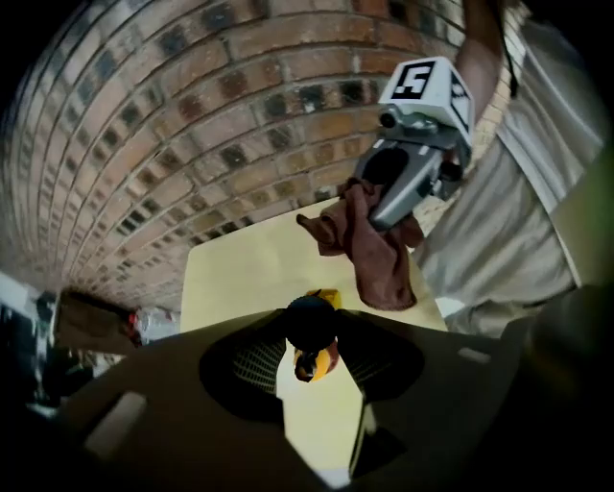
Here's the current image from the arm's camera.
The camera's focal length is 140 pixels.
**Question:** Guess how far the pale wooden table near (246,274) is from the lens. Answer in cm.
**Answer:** 33.2

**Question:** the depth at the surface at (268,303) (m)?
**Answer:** 0.289

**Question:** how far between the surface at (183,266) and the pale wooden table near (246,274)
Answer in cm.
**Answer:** 39.8

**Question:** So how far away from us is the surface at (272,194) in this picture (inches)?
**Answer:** 13.9

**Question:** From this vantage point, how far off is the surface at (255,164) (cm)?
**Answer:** 27.6

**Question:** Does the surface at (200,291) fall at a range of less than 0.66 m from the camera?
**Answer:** yes

